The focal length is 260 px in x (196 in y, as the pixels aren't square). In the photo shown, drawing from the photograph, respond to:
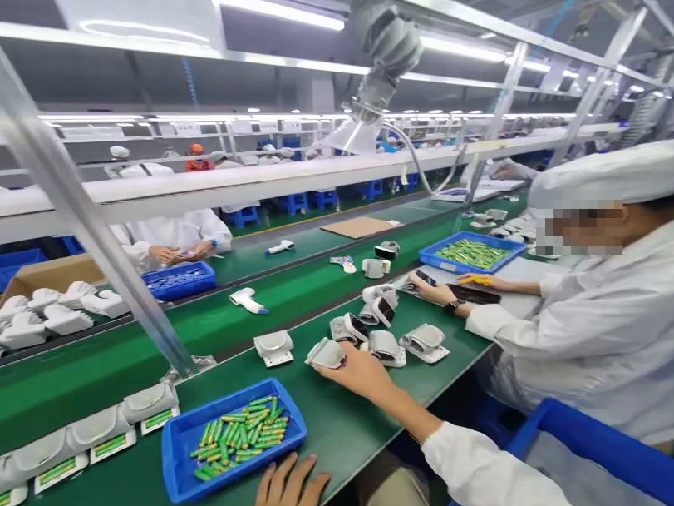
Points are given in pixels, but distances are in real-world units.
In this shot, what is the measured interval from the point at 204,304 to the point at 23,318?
54.6cm

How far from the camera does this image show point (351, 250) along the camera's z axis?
1.204m

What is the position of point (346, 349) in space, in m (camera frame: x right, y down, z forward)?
(0.017, 0.257, 0.512)

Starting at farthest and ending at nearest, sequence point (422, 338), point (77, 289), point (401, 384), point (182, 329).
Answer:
point (77, 289) > point (182, 329) > point (422, 338) > point (401, 384)

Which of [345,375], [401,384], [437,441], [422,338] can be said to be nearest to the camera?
[437,441]

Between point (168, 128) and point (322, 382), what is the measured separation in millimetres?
4622

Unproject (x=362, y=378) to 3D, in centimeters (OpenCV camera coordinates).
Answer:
(4.5, 29.2, 44.7)

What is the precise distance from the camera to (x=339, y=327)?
63.3 centimetres

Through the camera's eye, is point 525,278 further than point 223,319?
Yes

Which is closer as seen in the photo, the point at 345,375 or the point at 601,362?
the point at 345,375

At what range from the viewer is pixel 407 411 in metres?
0.396

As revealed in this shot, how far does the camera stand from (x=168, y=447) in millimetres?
331

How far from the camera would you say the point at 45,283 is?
1.277 m

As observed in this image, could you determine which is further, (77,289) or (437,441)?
(77,289)

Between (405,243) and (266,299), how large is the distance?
0.774 metres

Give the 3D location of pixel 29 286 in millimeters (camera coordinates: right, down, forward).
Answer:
(-1746, 245, 1214)

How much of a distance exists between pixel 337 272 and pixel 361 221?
816mm

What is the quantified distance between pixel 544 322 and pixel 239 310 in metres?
0.741

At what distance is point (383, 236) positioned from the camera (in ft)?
4.602

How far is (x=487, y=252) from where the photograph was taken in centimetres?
124.6

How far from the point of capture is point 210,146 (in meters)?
4.053

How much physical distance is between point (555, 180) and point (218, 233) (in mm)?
1218

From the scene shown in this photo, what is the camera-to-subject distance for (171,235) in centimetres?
116.8
